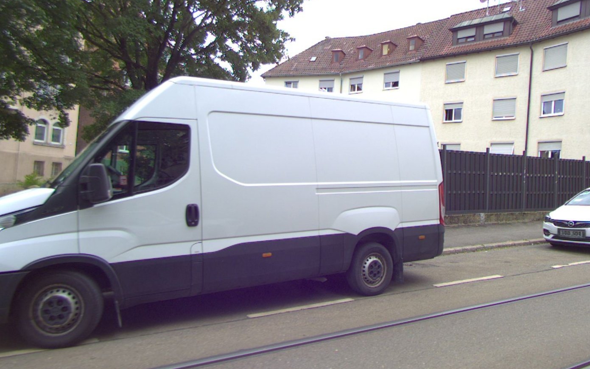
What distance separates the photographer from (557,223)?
30.1 feet

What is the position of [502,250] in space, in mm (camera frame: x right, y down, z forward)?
(4490, 1367, 8922)

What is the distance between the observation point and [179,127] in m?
4.36

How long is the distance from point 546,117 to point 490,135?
354 cm

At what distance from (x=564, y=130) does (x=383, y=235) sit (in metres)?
23.6

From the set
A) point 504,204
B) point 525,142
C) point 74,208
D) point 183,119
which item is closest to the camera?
point 74,208

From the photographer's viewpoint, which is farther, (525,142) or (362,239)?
(525,142)

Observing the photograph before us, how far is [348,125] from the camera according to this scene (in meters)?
5.43

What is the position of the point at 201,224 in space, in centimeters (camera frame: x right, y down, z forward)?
(-97, 39, 436)

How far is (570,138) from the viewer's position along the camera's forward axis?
23.7 metres

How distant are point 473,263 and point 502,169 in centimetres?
708

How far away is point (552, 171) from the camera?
14656 millimetres

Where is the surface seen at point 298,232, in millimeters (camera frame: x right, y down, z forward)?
(38, 542, 4911)

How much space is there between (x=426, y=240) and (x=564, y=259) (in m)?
3.90

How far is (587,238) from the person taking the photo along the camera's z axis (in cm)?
870

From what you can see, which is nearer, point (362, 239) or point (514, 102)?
point (362, 239)

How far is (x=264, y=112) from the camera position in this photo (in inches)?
191

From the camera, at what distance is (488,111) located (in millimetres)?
27824

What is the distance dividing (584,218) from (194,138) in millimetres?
8576

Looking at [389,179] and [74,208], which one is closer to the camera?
[74,208]

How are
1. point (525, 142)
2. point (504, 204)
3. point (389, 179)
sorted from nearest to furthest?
point (389, 179) → point (504, 204) → point (525, 142)

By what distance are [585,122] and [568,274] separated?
2095 cm

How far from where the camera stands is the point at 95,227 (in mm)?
3880
